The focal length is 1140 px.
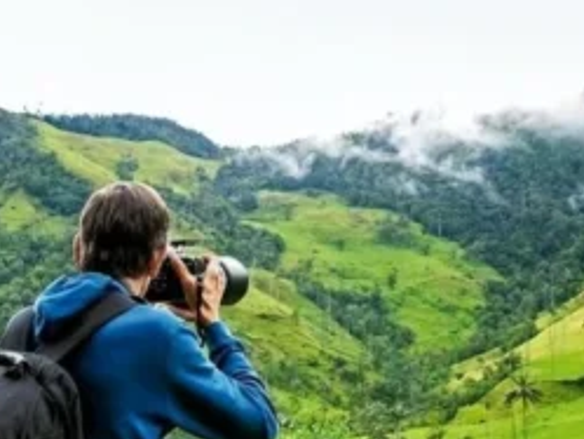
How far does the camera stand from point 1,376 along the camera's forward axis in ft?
8.52

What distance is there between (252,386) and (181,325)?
0.30m

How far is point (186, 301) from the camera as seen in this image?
3297 mm

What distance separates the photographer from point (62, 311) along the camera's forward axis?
9.40 feet

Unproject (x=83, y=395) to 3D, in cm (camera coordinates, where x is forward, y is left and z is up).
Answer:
(282, 50, -42)

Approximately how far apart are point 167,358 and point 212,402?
6.4 inches

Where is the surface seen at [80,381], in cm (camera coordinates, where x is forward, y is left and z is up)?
(282, 51, -39)

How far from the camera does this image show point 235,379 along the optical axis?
3.08 metres

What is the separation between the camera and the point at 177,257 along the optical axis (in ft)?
10.9

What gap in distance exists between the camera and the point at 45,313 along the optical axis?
2.91 m

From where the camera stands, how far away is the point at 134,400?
111 inches

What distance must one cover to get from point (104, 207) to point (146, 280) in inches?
8.7

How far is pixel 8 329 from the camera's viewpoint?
300 cm

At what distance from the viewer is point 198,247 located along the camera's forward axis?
12.3 ft

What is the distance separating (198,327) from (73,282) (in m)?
0.50

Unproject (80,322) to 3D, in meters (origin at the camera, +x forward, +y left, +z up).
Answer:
(2.85, 0.52, -0.25)

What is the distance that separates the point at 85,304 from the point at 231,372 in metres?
0.48
